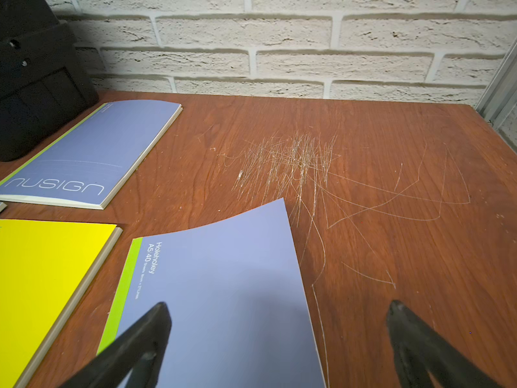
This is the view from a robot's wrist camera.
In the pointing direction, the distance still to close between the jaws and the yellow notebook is 8 cm.
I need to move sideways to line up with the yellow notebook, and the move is 21 cm left.
